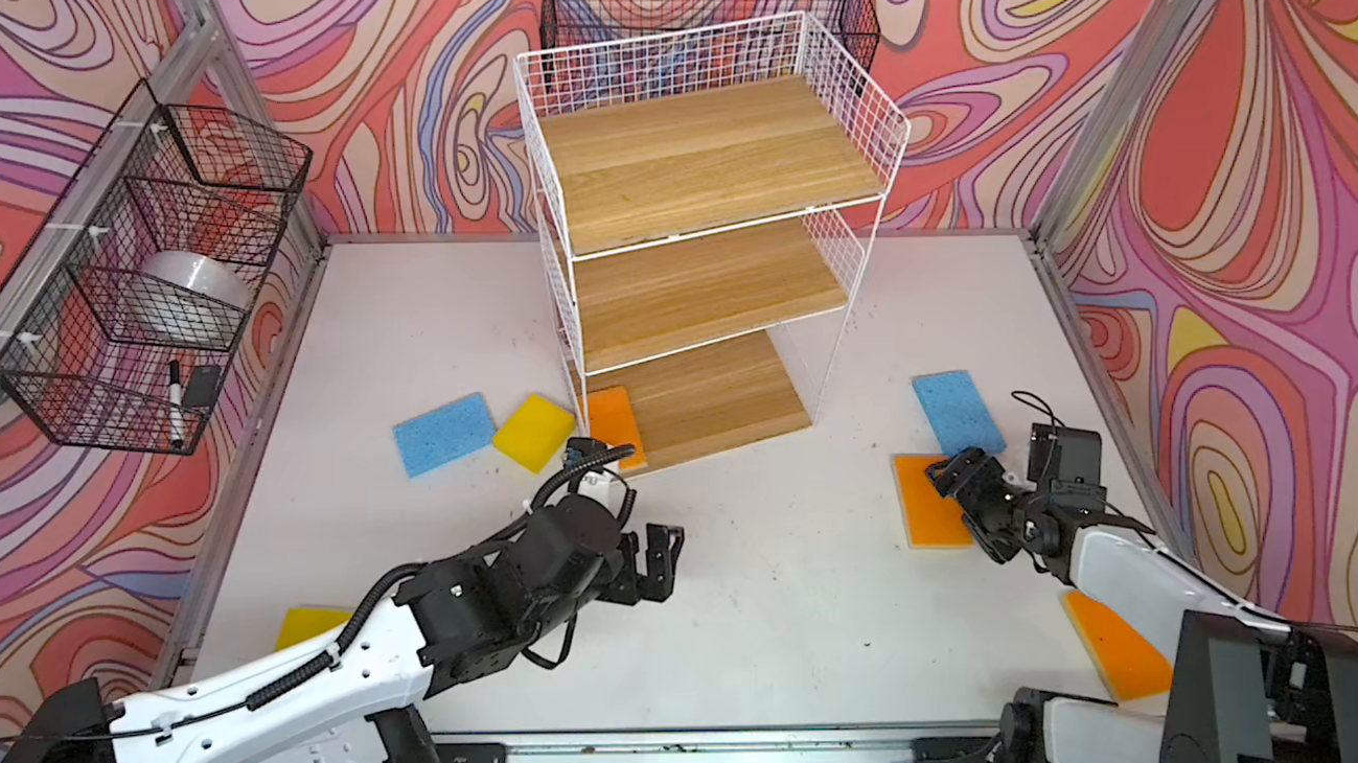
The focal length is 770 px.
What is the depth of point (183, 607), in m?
0.90
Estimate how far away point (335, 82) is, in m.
1.06
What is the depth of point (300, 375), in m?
1.09
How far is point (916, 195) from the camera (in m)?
1.24
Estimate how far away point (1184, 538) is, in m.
0.96
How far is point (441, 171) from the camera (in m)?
1.18
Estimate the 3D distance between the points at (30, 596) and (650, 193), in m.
0.67
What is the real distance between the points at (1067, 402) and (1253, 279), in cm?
27.7
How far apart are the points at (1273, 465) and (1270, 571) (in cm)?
11.8
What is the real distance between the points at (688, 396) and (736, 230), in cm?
40.1
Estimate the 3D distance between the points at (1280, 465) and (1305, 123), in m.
0.36
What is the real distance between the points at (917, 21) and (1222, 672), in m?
0.83
